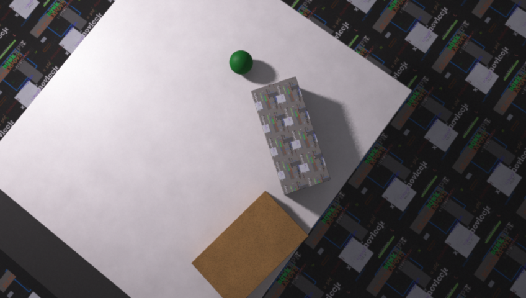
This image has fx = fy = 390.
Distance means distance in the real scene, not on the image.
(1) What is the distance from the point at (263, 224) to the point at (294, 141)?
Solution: 0.20 metres
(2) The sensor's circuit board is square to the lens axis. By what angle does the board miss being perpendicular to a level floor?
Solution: 83 deg
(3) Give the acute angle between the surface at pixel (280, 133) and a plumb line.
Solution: 90 deg
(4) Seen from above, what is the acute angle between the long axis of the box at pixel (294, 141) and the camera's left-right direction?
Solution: 72 deg
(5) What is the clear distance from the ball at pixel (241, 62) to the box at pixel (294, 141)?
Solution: 0.06 metres
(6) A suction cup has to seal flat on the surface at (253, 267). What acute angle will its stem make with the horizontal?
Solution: 90 deg
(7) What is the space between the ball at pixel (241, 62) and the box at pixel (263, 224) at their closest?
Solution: 0.29 metres
